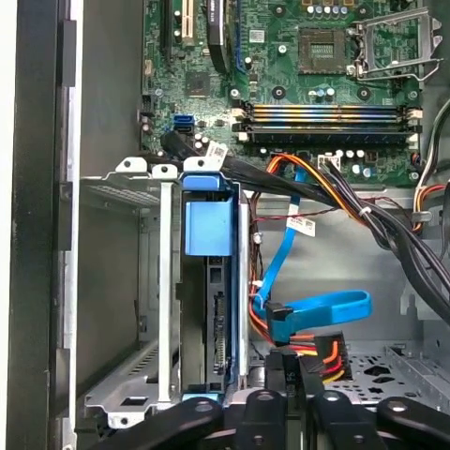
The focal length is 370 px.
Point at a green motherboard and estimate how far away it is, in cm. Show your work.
Pixel: (290, 51)
Opposite edges: (142, 94), (419, 94)
Size in pixels = 419 - 142 = 277 px
Physical size: about 24.2 cm
Distance = focal length * physical size / size in pixels = 370 * 24.2 / 277 = 32.3 cm
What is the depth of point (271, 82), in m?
0.325
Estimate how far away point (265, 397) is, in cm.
11.6
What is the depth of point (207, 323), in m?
0.183
